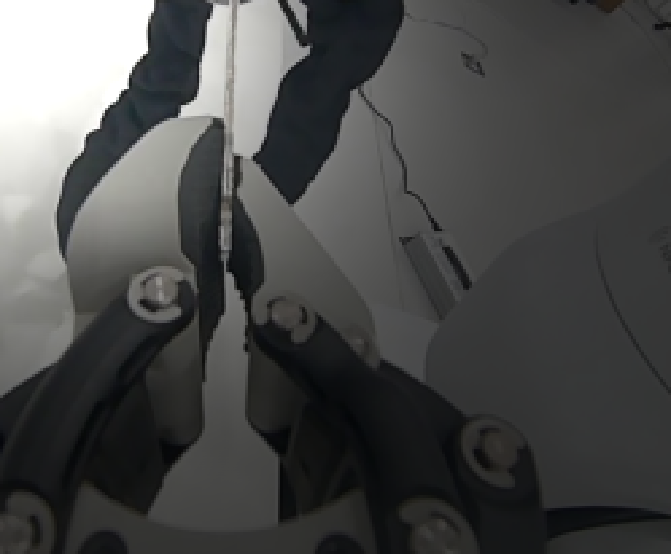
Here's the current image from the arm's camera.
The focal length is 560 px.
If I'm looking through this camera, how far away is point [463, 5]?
approximately 305.0 cm

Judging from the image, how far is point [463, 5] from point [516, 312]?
approximately 310.2 cm

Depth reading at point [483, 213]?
approximately 198.8 cm

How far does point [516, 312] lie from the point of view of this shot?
approximately 41.3 cm

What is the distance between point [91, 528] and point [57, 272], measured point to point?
approximately 29.0 cm

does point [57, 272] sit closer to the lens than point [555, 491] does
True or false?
true

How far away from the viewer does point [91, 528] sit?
approximately 6.5 cm

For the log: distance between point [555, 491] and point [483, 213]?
approximately 168.2 cm

